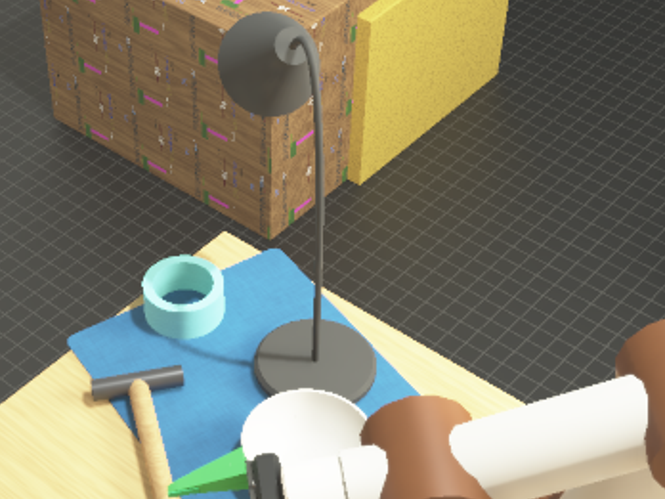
**Question:** So how far away from us is the hammer near (151, 446) in this picture?
**Answer:** 1.56 m

**Question:** Looking at this photo, is point (664, 335) farther from the camera than point (421, 276)?
**Answer:** No

**Question:** Of the two, point (316, 129) and point (362, 455), which is closest to the camera?
**Answer:** Point (362, 455)

**Question:** I'd like the distance from the camera to point (52, 373).
**Answer:** 1.67 m

**Question:** How far does point (337, 343) lie from the point of view of this shot?
**Answer:** 1.70 m

**Question:** How far into the scene is point (237, 69), counting from the camera?
**Answer:** 1.51 m

**Question:** Estimate the distance that separates the hammer near (151, 446) and point (664, 335).
**Answer:** 0.62 m

